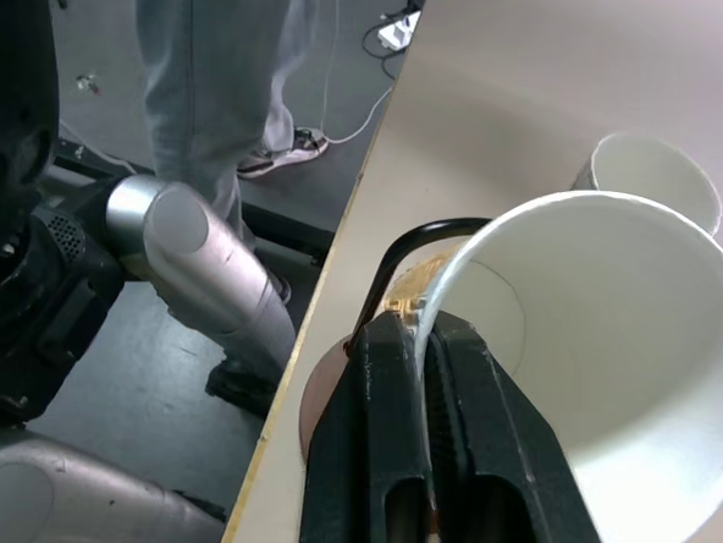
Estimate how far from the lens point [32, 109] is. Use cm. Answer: Approximately 20.1 centimetres
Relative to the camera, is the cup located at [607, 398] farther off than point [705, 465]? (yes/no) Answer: Yes
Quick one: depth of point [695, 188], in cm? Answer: Approximately 26.0 centimetres
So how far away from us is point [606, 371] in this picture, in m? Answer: Approximately 0.122 metres
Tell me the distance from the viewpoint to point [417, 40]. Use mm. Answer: Approximately 401 millimetres
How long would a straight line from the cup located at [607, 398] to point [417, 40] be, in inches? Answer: Approximately 14.2 inches
